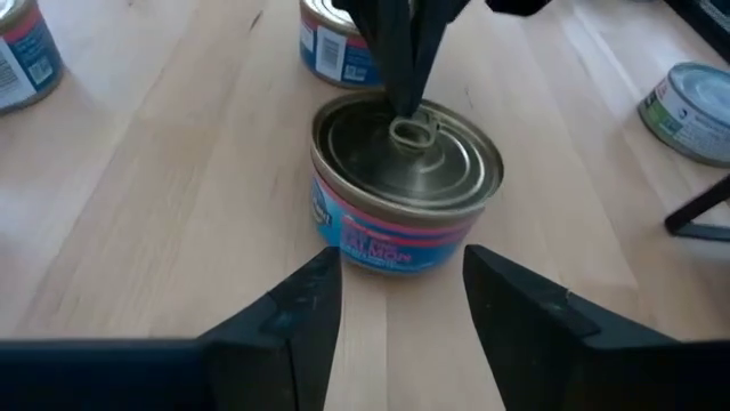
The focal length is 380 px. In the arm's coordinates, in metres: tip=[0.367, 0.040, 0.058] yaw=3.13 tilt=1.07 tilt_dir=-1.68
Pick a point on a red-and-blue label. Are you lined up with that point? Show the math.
Red-and-blue label: pixel (376, 241)
Spot straight below the gripper: (362, 347)
Gap right in the picture: about 0.000 m
Gap up in the picture: about 0.031 m
Picture right, in the arm's axes = (cos(yaw), sin(yaw)) = (cos(3.13), sin(3.13)) = (-1.000, 0.012)
Picture up, in the arm's axes = (-sin(yaw), cos(yaw)) = (-0.012, -1.000)
Move = gap right * picture right + gap up * picture up = 0.000 * (-1.000, 0.012) + 0.031 * (-0.012, -1.000) = (0.000, -0.031) m
New position = tip + move = (0.367, 0.040) + (0.000, -0.031) = (0.367, 0.009) m
Length of the move = sqrt(0.000^2 + (-0.031)^2) = 0.031 m
Lined up (within 0.02 m)? 0.031 >= 0.02, so no
